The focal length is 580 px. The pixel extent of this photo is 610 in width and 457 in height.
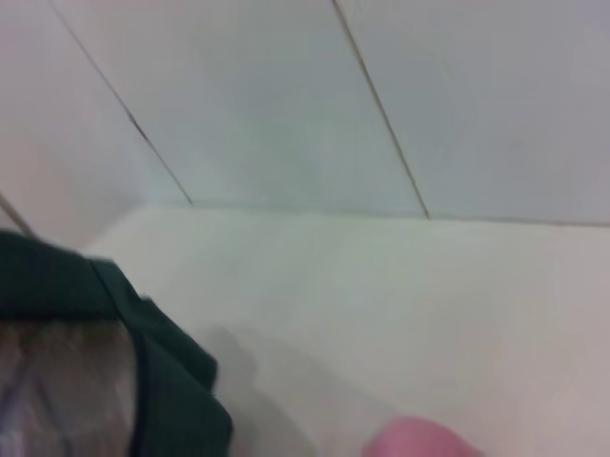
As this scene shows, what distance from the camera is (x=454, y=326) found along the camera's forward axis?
40.1cm

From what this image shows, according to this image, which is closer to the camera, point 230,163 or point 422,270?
point 422,270

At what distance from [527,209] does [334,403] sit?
0.212 meters

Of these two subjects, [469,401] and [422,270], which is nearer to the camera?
[469,401]

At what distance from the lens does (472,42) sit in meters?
0.376

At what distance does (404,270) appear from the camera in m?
0.471

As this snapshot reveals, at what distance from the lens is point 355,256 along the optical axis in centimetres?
51.6

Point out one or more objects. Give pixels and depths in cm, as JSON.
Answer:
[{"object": "peach", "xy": [419, 441], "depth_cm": 28.0}]

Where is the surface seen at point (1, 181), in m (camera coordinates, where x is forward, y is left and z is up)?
(1.059, 0.563, 0.090)

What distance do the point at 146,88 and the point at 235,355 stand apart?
0.321 metres

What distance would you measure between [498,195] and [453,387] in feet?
0.564

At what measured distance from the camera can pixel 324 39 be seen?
441 mm

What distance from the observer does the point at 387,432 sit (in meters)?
0.291

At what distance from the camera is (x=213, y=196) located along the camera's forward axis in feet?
2.380

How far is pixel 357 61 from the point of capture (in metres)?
0.439

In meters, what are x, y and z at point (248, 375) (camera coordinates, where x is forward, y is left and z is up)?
(0.447, 0.049, -0.112)

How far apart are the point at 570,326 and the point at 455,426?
98 mm

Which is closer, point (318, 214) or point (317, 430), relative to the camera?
point (317, 430)
